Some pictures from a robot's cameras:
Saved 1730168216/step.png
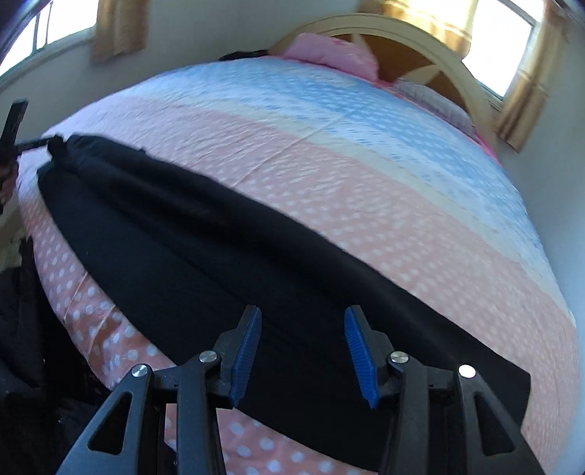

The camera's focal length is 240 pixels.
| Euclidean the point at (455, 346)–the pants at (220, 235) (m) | 0.24 |
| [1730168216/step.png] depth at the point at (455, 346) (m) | 0.15 |
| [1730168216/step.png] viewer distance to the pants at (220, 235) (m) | 0.22 |
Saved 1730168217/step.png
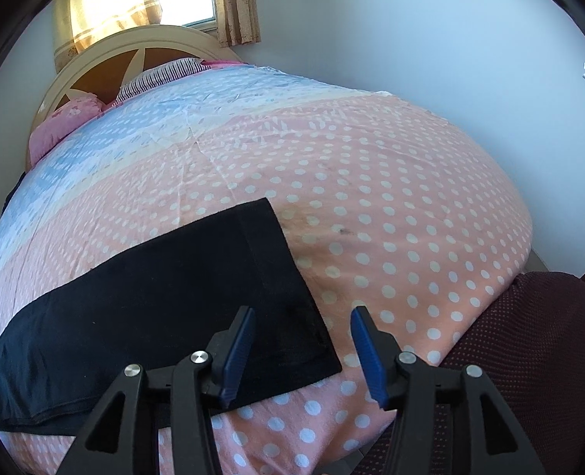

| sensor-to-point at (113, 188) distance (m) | 0.29 |
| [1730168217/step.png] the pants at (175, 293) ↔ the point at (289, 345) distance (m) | 0.08 |
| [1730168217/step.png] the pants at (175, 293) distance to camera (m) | 0.14 |
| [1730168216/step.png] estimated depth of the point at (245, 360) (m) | 0.08 |
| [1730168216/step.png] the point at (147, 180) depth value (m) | 0.25 |
